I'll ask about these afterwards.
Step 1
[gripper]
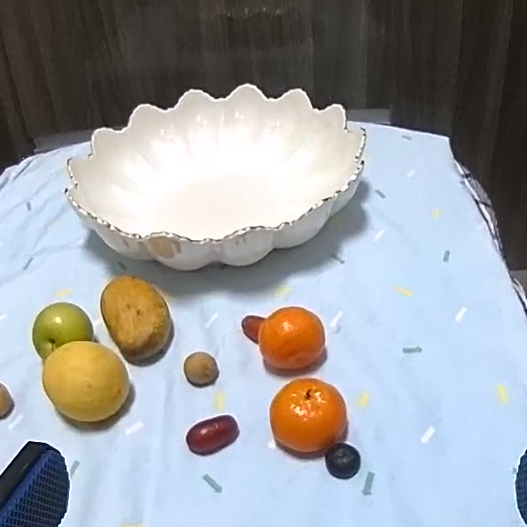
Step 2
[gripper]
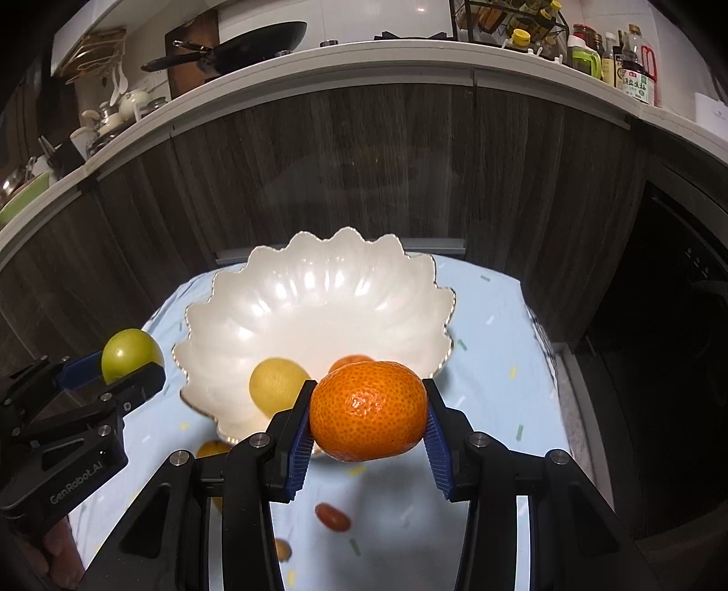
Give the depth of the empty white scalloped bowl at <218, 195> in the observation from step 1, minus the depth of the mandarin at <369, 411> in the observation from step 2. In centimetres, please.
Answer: 45.8 centimetres.
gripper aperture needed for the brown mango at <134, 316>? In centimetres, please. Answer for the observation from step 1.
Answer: About 4.9 centimetres.
